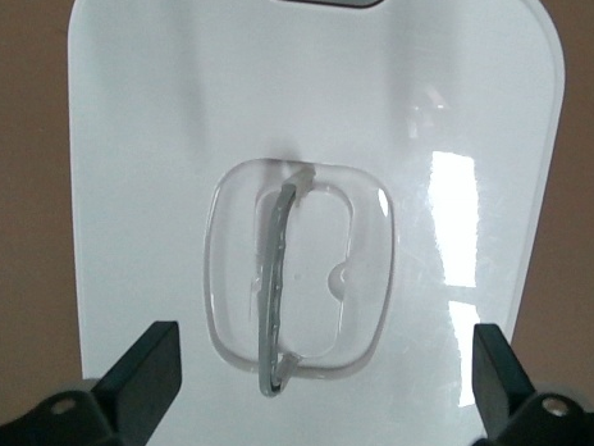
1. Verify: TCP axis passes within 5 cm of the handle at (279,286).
yes
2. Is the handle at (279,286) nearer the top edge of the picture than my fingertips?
yes
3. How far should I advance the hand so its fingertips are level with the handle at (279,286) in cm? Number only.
8.8
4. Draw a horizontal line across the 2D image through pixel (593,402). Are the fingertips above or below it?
above
